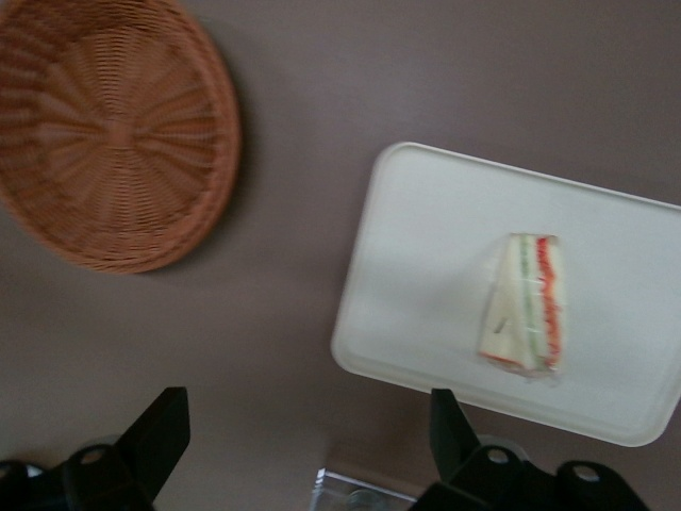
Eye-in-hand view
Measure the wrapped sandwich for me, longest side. Around 14.5 cm, longest side.
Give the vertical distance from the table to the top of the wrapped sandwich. Its top is 8.3 cm up.
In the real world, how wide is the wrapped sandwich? I'd estimate 7.5 cm.
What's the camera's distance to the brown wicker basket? About 45.1 cm.
